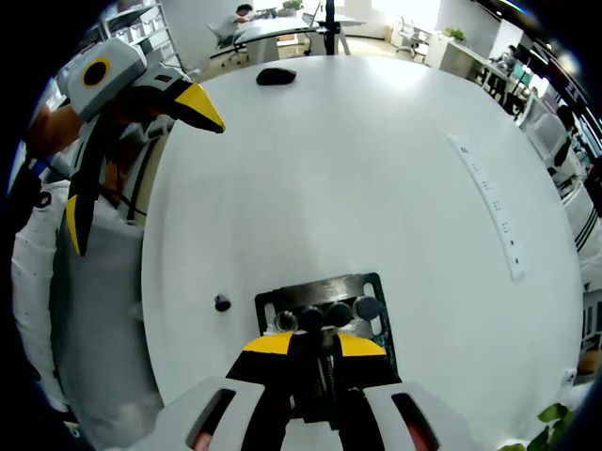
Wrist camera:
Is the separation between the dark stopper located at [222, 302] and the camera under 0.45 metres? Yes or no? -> yes
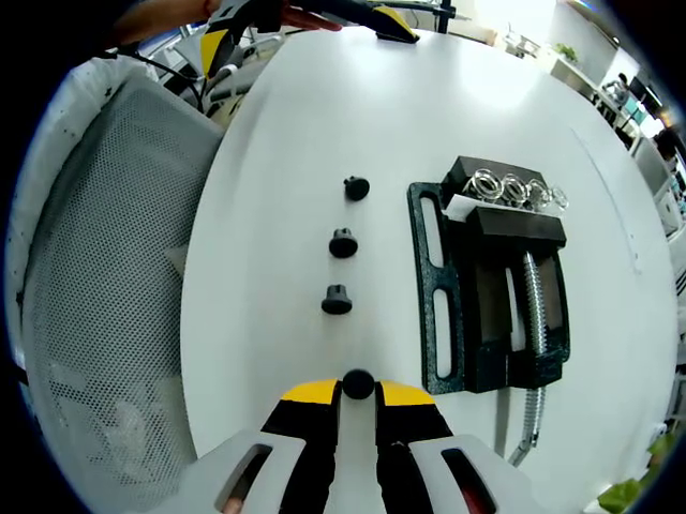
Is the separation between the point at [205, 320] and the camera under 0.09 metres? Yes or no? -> no
